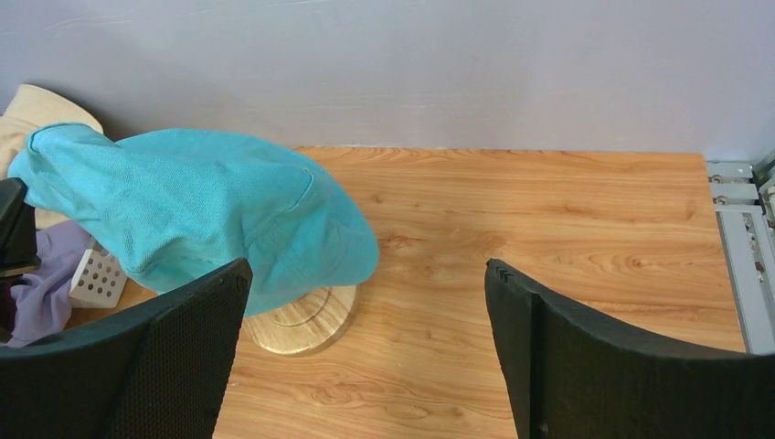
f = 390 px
So is the teal hat at column 201, row 210 left of the fingers, or right of them? Answer: left
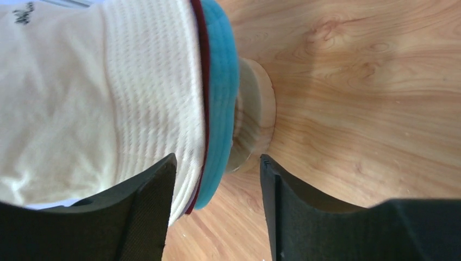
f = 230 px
So is the wooden stand at column 255, row 114 left of the fingers, or right of them? Answer: right
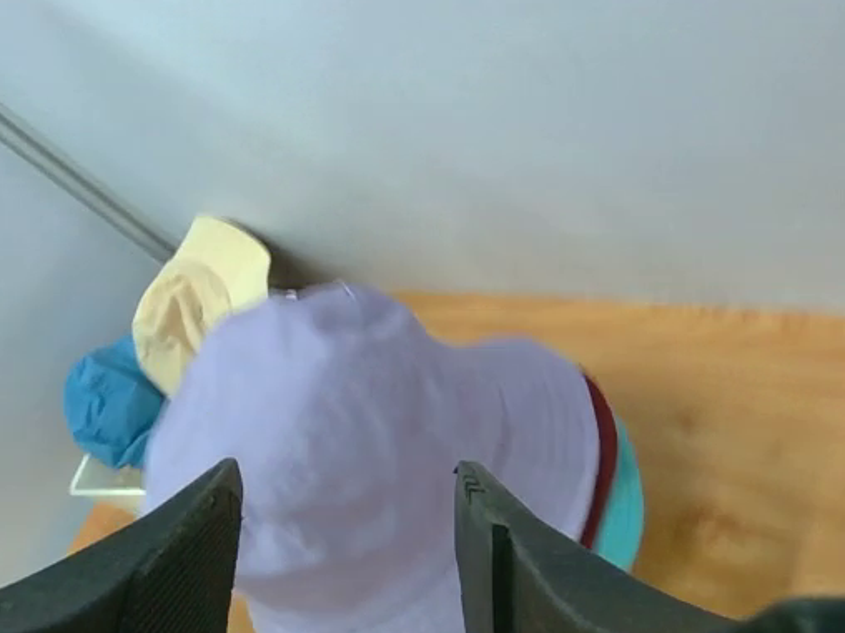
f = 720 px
So is the teal hat at column 624, row 490 left of the fingers, or right of them? Answer: right
